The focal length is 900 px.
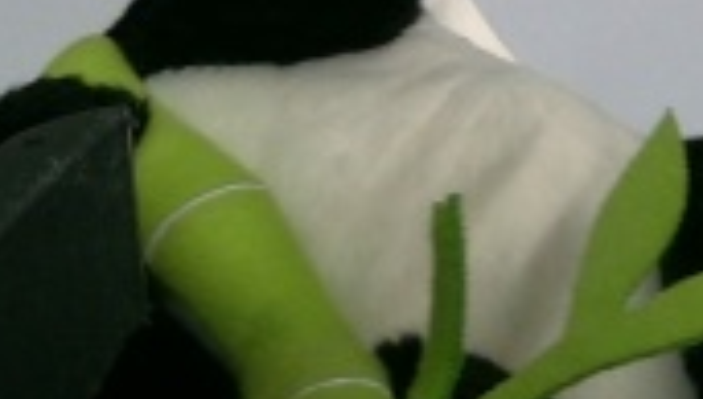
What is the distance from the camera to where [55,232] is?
8.0 centimetres

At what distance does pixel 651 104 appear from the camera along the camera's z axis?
270 mm

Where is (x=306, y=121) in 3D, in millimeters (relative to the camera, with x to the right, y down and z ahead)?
(-8, -15, 165)

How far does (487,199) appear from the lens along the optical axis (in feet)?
0.513

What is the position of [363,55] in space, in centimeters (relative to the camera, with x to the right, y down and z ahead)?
(0.3, -2.9, 17.7)

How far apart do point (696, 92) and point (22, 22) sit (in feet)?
0.713

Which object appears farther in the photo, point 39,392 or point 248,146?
point 248,146

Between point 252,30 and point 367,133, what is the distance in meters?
0.033

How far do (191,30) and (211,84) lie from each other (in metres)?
0.014

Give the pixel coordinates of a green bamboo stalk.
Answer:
(277, 355)

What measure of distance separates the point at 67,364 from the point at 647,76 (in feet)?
0.763

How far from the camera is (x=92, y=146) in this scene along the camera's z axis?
0.282 ft

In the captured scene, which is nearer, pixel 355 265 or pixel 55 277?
pixel 55 277

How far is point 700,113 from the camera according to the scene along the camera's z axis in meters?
0.268

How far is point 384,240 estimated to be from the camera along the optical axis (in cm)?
15.5

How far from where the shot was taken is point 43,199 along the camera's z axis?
7.8 cm

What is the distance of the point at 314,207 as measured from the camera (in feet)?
0.518
